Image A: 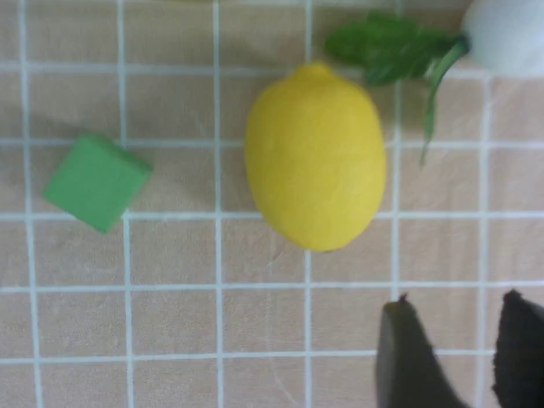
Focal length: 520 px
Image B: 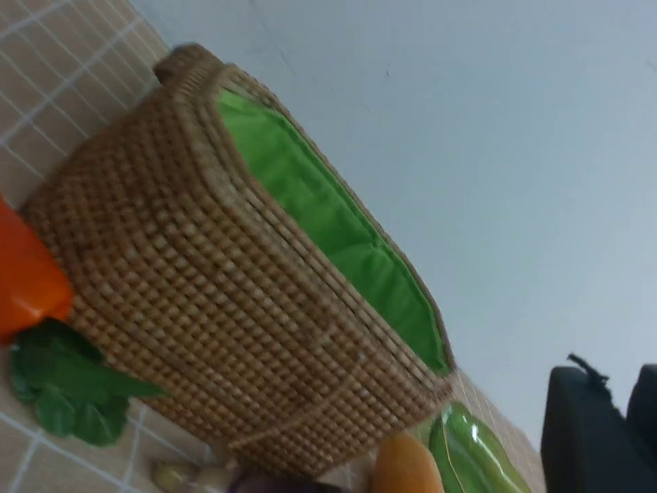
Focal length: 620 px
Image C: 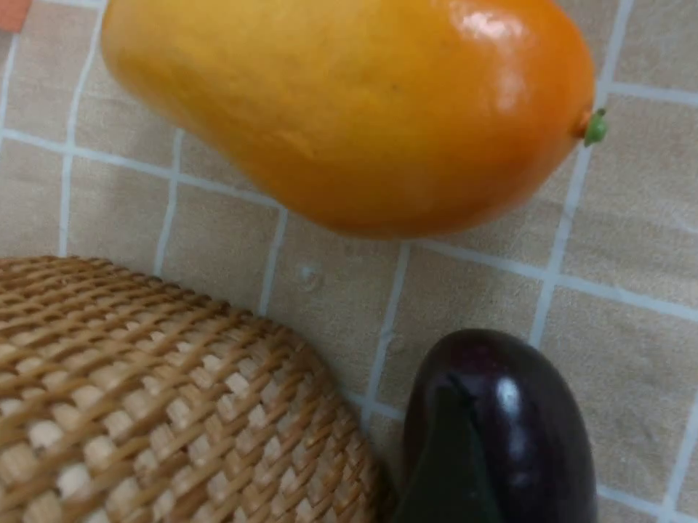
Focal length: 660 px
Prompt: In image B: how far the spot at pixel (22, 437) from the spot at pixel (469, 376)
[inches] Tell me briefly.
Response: Estimated: 32.4 in.

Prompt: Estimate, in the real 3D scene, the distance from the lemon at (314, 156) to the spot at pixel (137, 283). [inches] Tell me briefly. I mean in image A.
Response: 4.9 in

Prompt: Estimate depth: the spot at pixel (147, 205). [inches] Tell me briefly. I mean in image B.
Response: About 12.5 in.

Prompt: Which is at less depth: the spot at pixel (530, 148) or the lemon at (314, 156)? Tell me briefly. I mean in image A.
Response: Closer: the lemon at (314, 156)

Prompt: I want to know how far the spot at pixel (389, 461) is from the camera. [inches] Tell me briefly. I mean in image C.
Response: Looks like 6.9 in.

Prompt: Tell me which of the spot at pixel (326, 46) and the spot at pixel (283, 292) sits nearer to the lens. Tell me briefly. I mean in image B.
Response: Closer: the spot at pixel (283, 292)

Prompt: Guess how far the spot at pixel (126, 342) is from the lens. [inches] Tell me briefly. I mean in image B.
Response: Around 12.6 in.

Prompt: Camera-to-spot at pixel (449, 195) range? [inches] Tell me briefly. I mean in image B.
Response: Somewhere near 32.8 in.

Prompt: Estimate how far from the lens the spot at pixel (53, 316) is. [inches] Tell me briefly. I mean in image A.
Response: Its depth is about 10.9 in.

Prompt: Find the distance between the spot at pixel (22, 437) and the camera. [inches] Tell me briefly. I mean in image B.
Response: Roughly 11.6 in from the viewpoint.

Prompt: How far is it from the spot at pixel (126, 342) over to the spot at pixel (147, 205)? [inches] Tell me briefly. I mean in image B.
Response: About 2.8 in, straight-line.

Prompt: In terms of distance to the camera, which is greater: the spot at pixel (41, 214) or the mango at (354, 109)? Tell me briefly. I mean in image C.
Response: The spot at pixel (41, 214) lies farther out.

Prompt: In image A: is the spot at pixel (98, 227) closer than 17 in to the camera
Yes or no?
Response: yes

